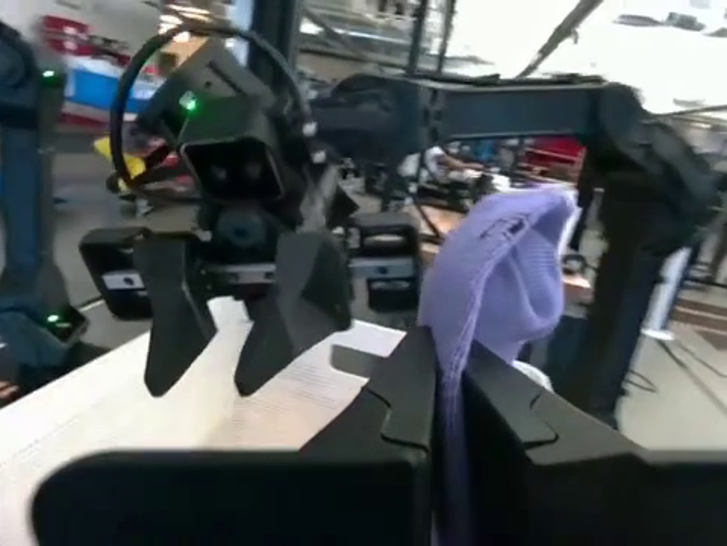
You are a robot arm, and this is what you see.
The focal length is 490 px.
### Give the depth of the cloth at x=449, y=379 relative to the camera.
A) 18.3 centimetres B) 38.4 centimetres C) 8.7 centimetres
C

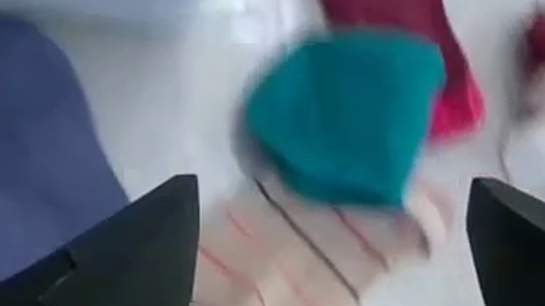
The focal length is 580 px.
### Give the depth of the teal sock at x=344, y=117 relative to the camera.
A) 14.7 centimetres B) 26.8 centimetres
B

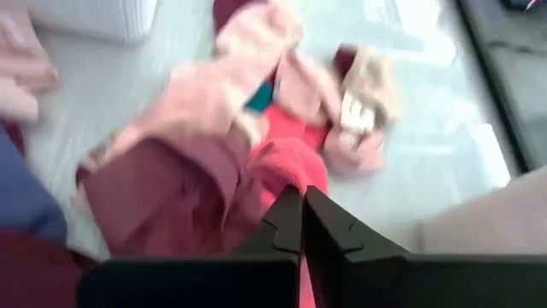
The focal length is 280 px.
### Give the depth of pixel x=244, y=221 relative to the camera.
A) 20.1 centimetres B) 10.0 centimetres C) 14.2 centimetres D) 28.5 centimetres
A

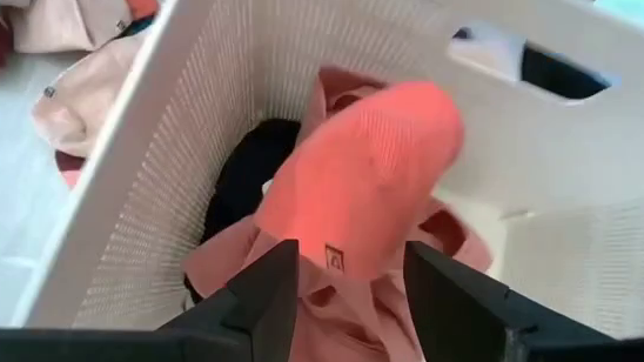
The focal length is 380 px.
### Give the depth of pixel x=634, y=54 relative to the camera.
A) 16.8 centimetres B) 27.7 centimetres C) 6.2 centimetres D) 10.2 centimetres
A

